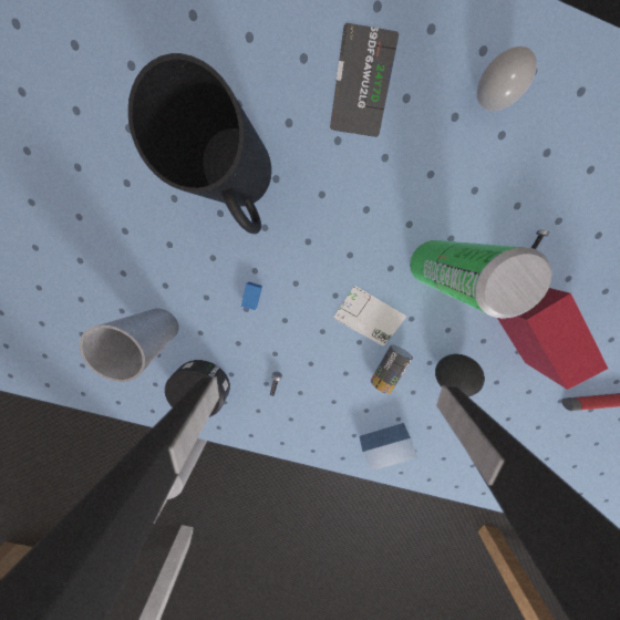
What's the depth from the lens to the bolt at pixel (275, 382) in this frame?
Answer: 34.3 cm.
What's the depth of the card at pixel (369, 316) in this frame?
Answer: 31.7 cm.
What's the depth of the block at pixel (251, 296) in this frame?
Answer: 29.8 cm.
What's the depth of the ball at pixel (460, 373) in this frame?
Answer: 28.9 cm.
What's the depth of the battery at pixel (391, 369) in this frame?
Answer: 30.9 cm.
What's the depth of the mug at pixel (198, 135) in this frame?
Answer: 23.1 cm.
